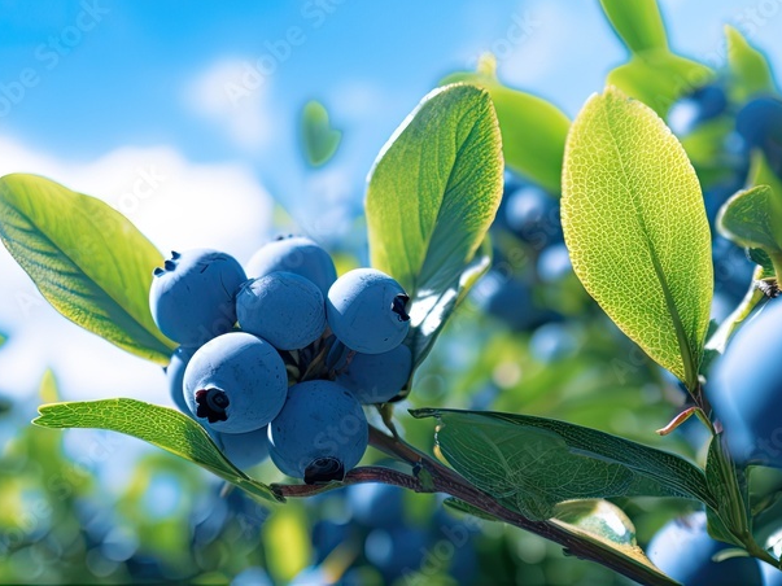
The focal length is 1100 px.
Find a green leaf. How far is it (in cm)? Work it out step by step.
Position in the image: (638, 228)
Edge pixels: (599, 96), (687, 386)
Apparent span = √((687 - 599)² + (386 - 96)²) = 303 px
Actual span ≈ 3.9 cm
Distance from the camera = focal length · actual span / apparent span = 1100 · 3.9 / 303 = 14.2 cm
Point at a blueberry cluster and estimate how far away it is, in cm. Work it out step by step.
Position in the image: (283, 351)
Edge pixels: (153, 281), (387, 401)
Apparent span = √((387 - 153)² + (401 - 281)²) = 263 px
Actual span ≈ 3.7 cm
Distance from the camera = focal length · actual span / apparent span = 1100 · 3.7 / 263 = 15.5 cm
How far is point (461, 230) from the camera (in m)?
0.17
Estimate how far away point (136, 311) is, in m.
0.18
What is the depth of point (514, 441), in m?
0.14
